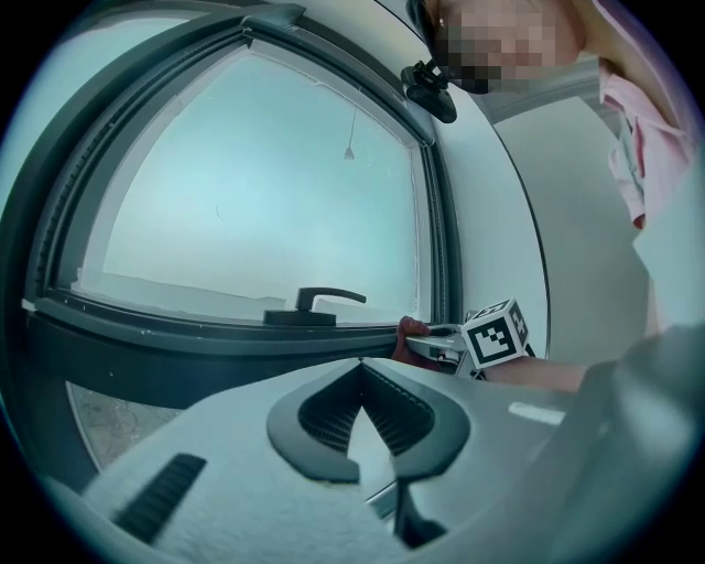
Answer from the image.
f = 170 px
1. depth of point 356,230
38.0 cm
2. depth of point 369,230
40.7 cm
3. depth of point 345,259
35.4 cm
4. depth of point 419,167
58.0 cm
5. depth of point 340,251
34.8 cm
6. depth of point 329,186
34.5 cm
